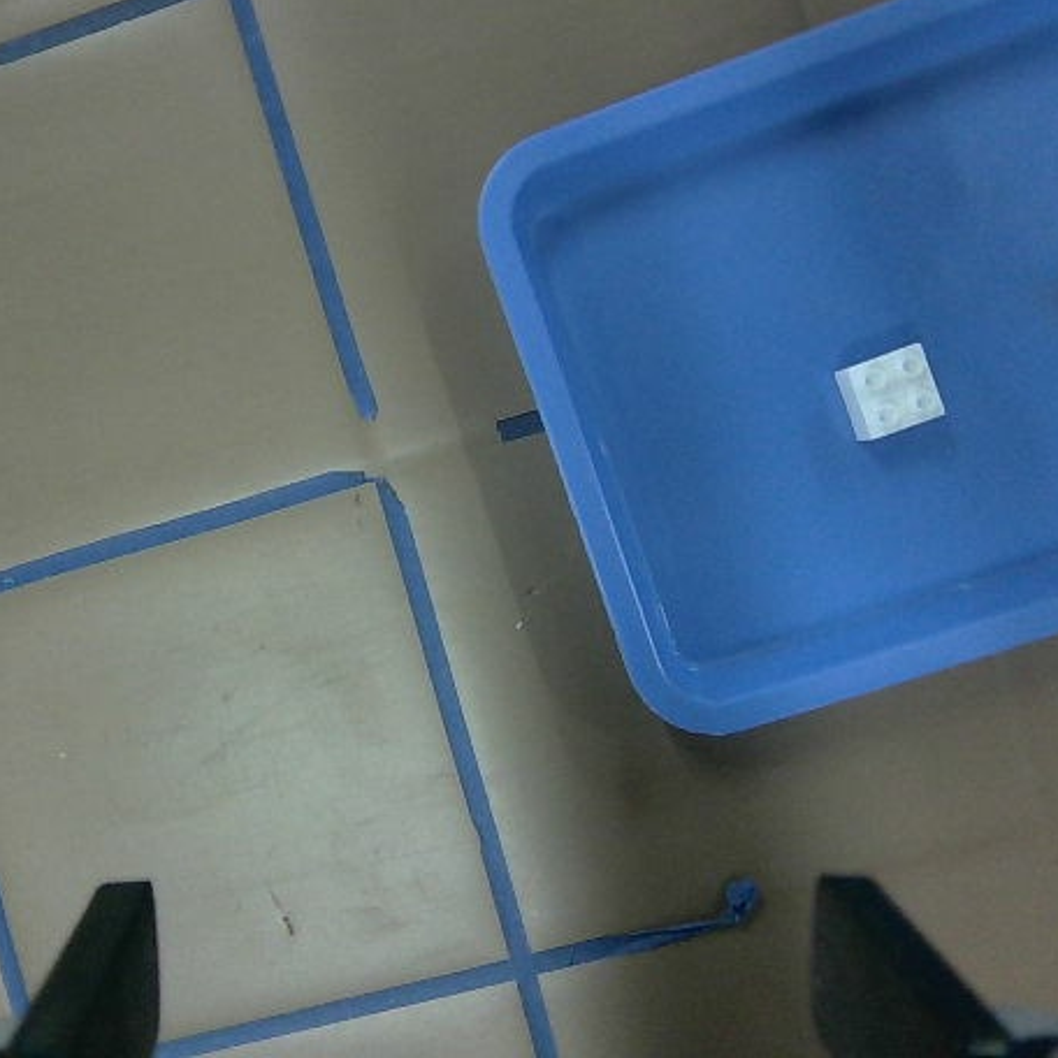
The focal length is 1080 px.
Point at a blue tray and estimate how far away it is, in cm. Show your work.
Pixel: (915, 170)
Edge pixels: (794, 41), (997, 648)
Apparent span = sqrt((997 - 794)**2 + (648 - 41)**2) = 640 px
Actual span ~ 26.6 cm
Depth = focal length * actual span / apparent span = 1080 * 26.6 / 640 = 44.9 cm
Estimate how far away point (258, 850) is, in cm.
51.1
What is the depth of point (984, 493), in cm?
47.2
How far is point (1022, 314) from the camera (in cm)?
46.8
